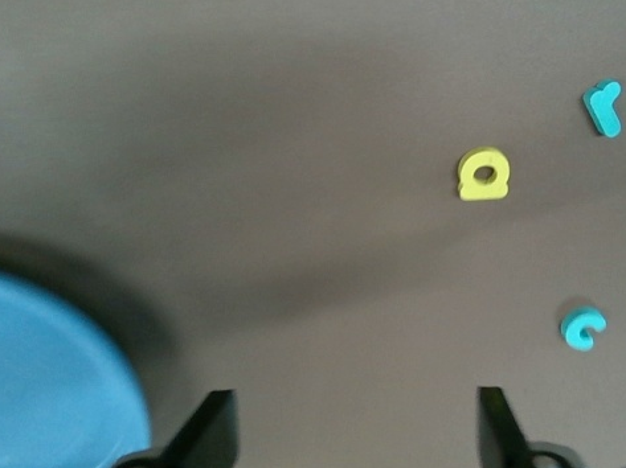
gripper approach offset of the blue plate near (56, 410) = 4.6 inches
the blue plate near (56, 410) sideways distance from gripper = left: 7.0 inches
